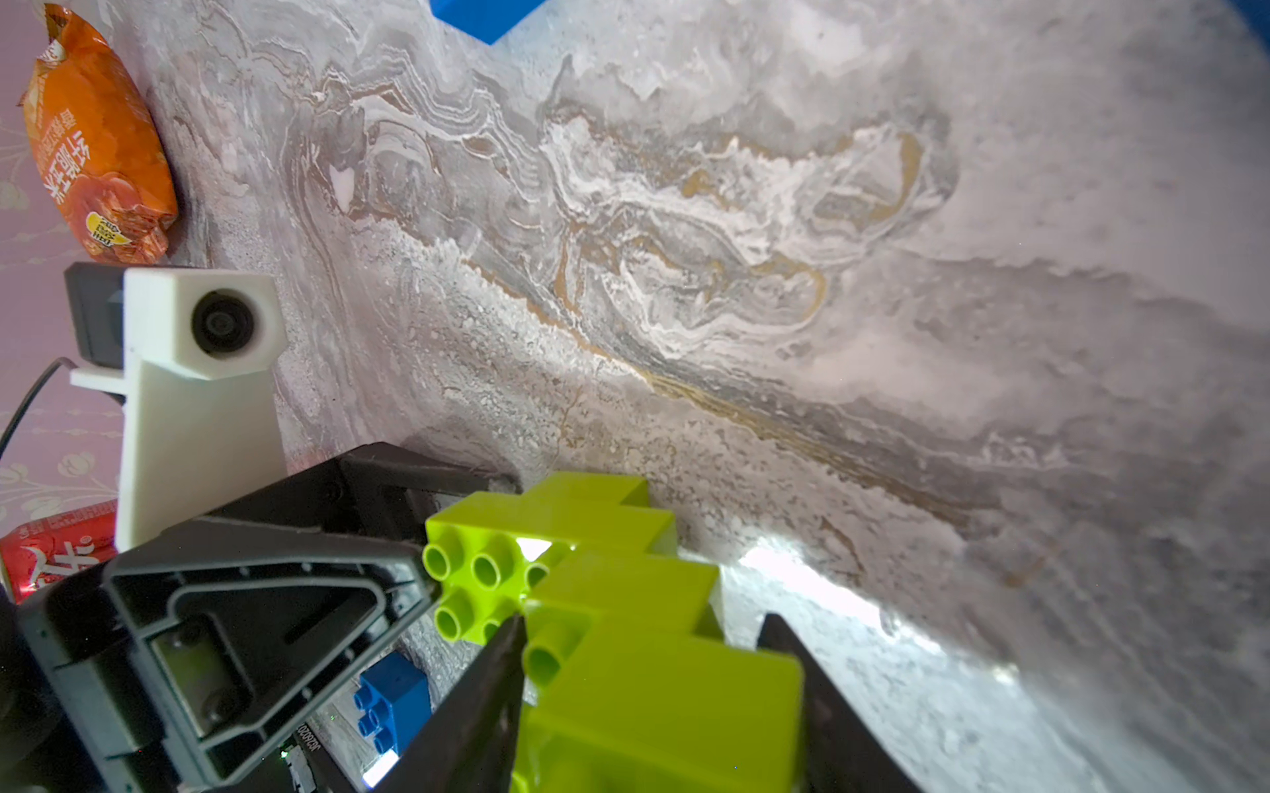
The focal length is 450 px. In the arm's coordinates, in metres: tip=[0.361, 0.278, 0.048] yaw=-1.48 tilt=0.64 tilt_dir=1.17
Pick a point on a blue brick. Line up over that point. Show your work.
Blue brick: at (392, 700)
Going straight down, the gripper lands at: (709, 561)
Offset right in the image ≈ -0.161 m
Offset up in the image ≈ -0.116 m
Image right, in the arm's axes = (cos(yaw), sin(yaw)) = (cos(-1.48), sin(-1.48)) = (0.091, -0.996)
Image up, in the arm's axes = (-sin(yaw), cos(yaw)) = (0.996, 0.091)
Move = offset right × image right + offset up × image up = -0.161 × (0.091, -0.996) + (-0.116) × (0.996, 0.091) = (-0.130, 0.150) m
Goal = tip + move = (0.361, 0.278) + (-0.130, 0.150) = (0.231, 0.428) m
Distance to move = √((-0.130)² + 0.150²) = 0.198 m
Lined up to begin with (within 0.02 m)? 0.198 ≥ 0.02, so no
